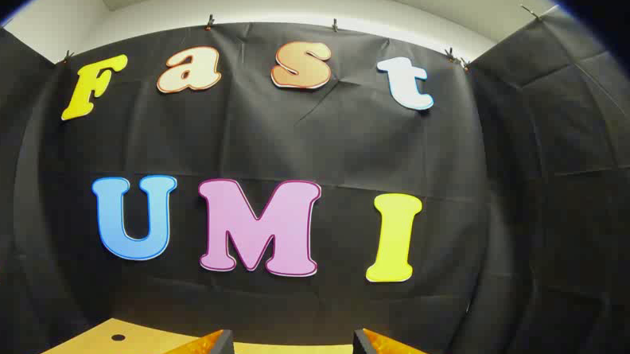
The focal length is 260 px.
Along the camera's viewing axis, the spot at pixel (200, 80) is 78.0 cm out.
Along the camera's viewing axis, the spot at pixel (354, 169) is 78.6 cm out.
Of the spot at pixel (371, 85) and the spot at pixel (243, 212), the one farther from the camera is the spot at pixel (371, 85).
